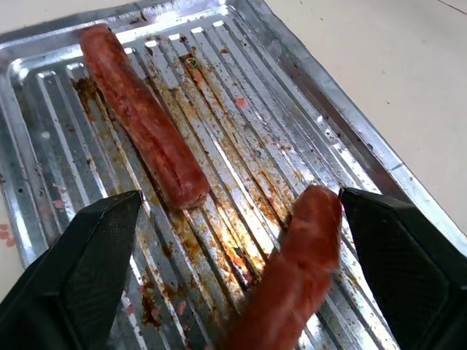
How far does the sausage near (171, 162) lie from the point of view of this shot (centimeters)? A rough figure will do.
11 centimeters
